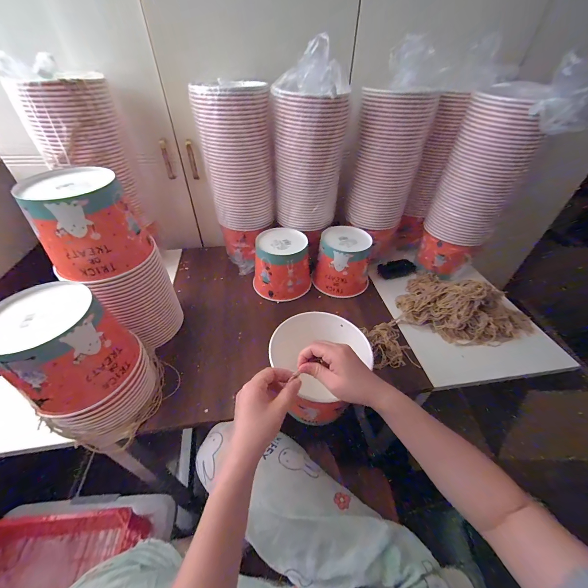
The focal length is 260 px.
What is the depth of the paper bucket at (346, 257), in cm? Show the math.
Endpoints: (342, 225), (342, 298)
True size ≈ 19.6 cm
Apparent size = 298 - 225 = 73 px
Depth = focal length × true size / apparent size = 260 × 19.6 / 73 = 69.8 cm
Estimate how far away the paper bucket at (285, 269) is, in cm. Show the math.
Endpoints: (282, 227), (282, 302)
True size ≈ 19.7 cm
Apparent size = 302 - 227 = 75 px
Depth = focal length × true size / apparent size = 260 × 19.7 / 75 = 68.3 cm
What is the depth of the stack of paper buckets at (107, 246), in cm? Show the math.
Endpoints: (57, 169), (153, 348)
True size ≈ 37.8 cm
Apparent size = √((153 - 57)² + (348 - 169)²) = 203 px
Depth = focal length × true size / apparent size = 260 × 37.8 / 203 = 48.4 cm
